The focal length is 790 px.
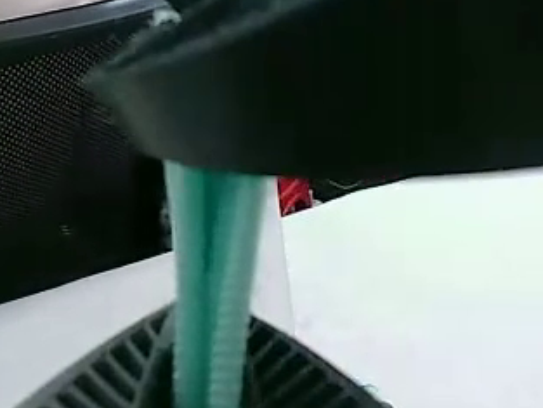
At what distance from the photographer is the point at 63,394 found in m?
0.107

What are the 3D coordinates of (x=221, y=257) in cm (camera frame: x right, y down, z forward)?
(-0.7, 0.8, 11.3)

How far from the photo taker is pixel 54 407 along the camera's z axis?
0.104 metres

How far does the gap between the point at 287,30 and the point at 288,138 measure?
0.011 meters

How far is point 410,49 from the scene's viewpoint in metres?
0.062

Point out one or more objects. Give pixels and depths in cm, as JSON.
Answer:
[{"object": "pouch", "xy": [210, 243], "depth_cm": 11.3}]

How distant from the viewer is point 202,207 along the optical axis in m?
0.112

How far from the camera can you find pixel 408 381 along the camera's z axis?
335 millimetres

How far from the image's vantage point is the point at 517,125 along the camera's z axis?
0.062 m

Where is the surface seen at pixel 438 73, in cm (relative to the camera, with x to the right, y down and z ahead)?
(1.3, -1.0, 6.2)

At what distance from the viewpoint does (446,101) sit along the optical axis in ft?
0.207

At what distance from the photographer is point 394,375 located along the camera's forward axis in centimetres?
33.7
